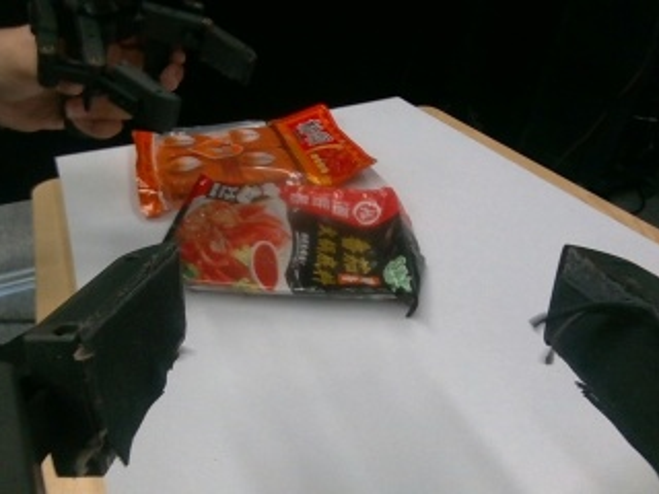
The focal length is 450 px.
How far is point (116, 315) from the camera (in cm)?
6.9
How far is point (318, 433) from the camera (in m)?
0.272
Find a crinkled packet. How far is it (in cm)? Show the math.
Position in the image: (276, 239)
Edges: (174, 225), (420, 253)
Size in the image = √((420 - 174)² + (253 - 225)²) = 248 px
Actual size ≈ 21.2 cm
Depth = focal length × actual size / size in the image = 450 × 21.2 / 248 = 38.5 cm
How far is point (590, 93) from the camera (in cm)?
137.4
